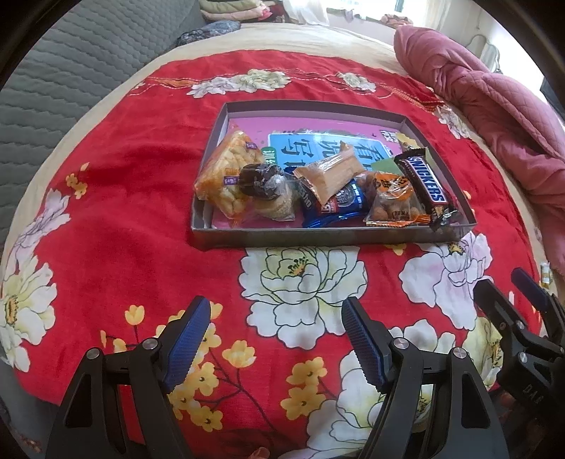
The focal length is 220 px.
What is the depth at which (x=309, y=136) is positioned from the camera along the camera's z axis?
26.8 centimetres

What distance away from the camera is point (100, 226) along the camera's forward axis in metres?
0.171

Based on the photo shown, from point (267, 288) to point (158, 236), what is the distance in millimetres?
107

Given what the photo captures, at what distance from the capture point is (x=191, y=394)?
0.114 m

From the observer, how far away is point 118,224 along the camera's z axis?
0.171 metres

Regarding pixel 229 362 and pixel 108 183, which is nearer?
pixel 229 362

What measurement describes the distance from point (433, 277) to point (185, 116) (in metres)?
0.393

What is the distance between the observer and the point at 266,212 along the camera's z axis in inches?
6.96

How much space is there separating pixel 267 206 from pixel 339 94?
0.321m

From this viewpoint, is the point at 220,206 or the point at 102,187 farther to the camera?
the point at 102,187

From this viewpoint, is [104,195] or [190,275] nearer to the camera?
[190,275]

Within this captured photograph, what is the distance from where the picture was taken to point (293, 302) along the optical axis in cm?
16.5

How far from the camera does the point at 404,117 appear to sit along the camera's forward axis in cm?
27.9

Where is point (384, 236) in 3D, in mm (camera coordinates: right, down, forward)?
(93, -5, 175)

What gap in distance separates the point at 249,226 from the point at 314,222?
5.6 centimetres

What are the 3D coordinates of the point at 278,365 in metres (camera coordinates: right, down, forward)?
(0.001, 0.087, 0.136)

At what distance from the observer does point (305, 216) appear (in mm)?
192

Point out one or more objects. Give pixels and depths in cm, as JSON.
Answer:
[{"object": "red floral blanket", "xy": [124, 219], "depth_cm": 17.9}]
